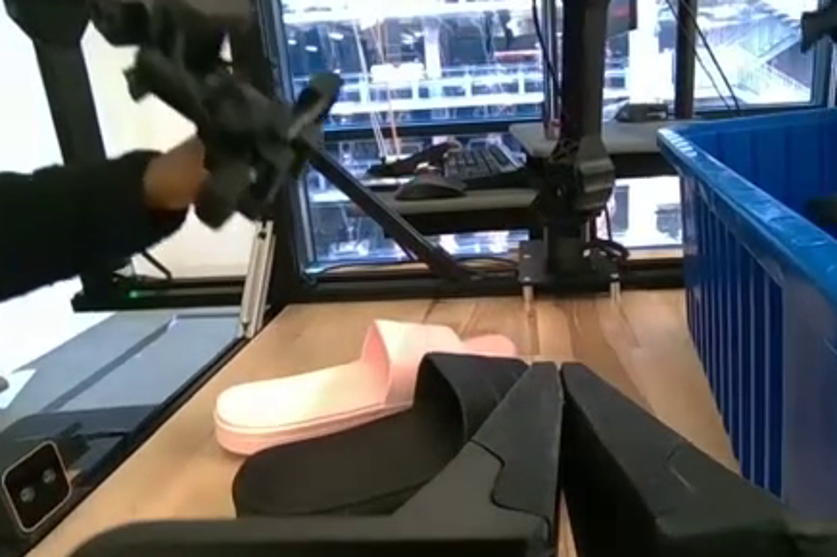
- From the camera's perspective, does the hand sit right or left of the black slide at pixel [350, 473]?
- Right.
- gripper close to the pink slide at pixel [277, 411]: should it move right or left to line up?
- Left.
